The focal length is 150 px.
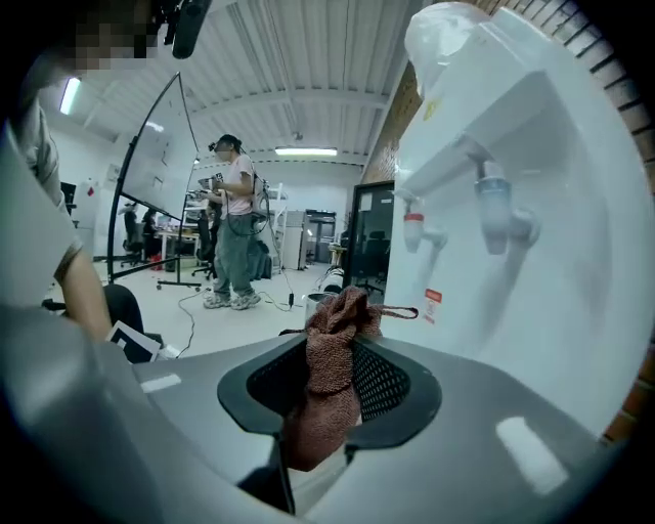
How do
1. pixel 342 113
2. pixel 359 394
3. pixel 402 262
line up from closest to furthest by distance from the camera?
1. pixel 359 394
2. pixel 402 262
3. pixel 342 113

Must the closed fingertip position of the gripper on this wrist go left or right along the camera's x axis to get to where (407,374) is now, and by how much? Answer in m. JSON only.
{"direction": "right", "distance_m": 0.040}

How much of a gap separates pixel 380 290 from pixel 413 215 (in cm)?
69.0

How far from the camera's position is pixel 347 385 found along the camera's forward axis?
91mm

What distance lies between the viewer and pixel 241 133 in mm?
2516

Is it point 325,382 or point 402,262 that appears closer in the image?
point 325,382

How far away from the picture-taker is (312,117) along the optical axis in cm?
218.9

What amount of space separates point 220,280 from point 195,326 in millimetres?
556

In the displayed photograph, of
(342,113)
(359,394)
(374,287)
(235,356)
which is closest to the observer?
(235,356)

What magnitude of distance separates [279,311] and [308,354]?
59.99 inches

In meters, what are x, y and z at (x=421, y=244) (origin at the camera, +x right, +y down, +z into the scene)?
(0.144, -0.020, 0.221)

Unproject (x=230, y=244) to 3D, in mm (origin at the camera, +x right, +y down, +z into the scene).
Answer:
(-833, -106, 1168)

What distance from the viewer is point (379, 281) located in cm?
80.7

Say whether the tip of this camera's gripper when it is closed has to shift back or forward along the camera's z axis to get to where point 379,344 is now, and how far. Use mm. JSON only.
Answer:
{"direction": "back", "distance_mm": 25}

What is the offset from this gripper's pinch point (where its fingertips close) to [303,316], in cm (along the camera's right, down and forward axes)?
(-24.3, 52.1, 129.8)

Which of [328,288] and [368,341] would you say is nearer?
[368,341]

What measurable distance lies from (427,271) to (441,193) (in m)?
0.111

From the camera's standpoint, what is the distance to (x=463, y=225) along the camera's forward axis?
0.139 m

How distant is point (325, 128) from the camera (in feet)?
8.174

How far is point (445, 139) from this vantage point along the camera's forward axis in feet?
0.389

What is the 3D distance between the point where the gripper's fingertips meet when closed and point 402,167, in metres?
0.284

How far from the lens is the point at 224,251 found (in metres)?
1.168

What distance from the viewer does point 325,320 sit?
0.106 m

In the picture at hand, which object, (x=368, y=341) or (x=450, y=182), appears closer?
(x=368, y=341)

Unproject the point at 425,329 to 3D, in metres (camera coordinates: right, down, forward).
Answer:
(0.133, 0.101, 0.183)

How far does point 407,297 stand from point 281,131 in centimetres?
372.2
